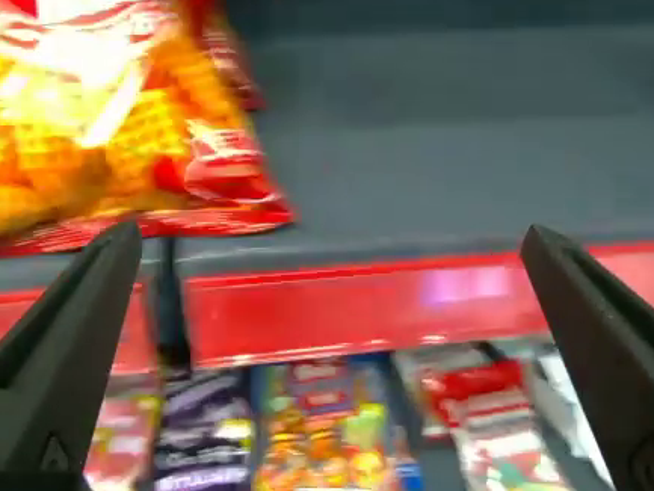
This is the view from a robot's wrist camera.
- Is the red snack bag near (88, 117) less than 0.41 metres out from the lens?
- yes
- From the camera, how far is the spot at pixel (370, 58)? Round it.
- Approximately 0.42 metres.
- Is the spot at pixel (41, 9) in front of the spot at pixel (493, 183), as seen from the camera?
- yes
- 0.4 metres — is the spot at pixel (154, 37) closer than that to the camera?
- yes
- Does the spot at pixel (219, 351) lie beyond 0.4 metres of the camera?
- no
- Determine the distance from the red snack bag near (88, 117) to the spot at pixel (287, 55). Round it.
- 0.26 metres or so.
